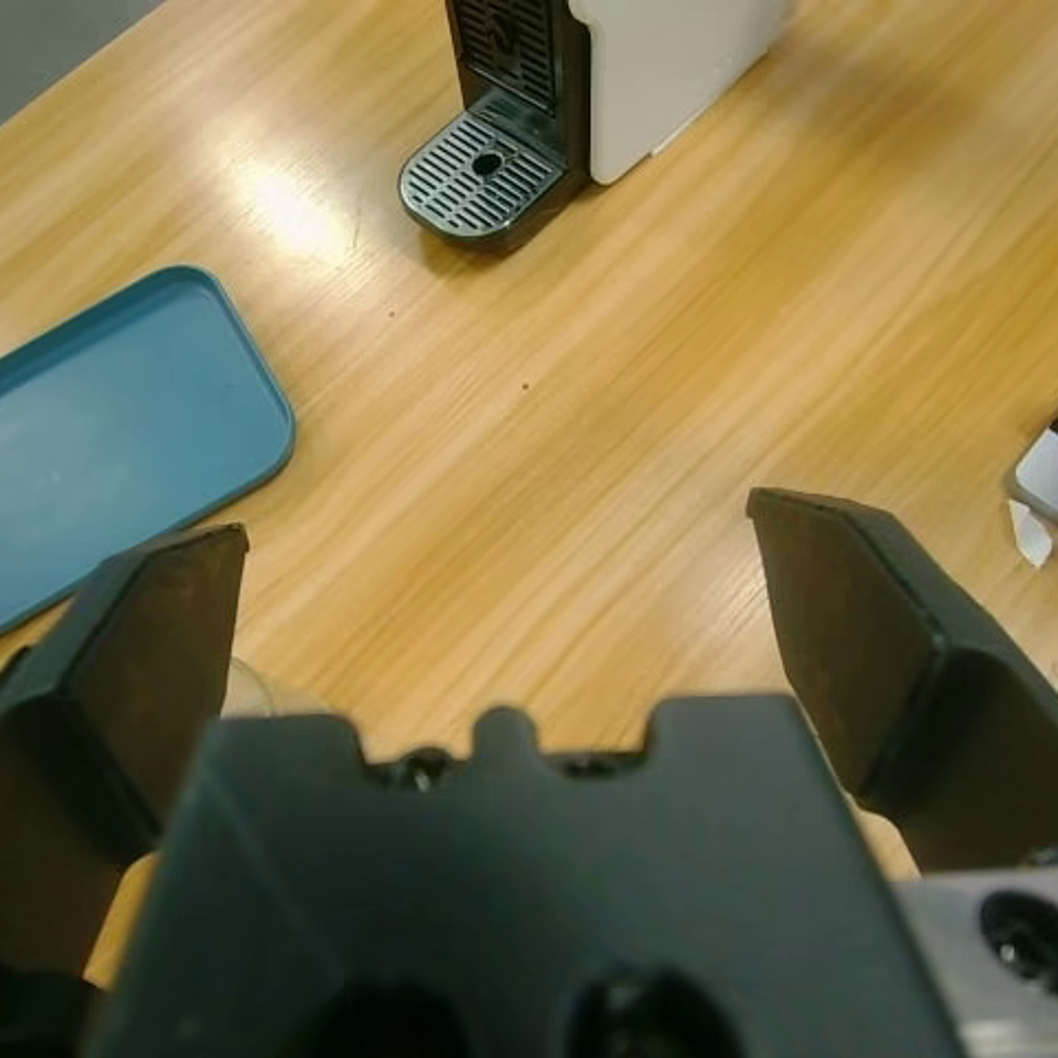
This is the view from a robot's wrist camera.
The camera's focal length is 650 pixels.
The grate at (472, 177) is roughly 7.3 cm across.
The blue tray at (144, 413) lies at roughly 39.3 cm from the camera.
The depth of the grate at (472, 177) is 38.3 cm.
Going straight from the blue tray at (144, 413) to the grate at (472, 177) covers 24.0 cm.
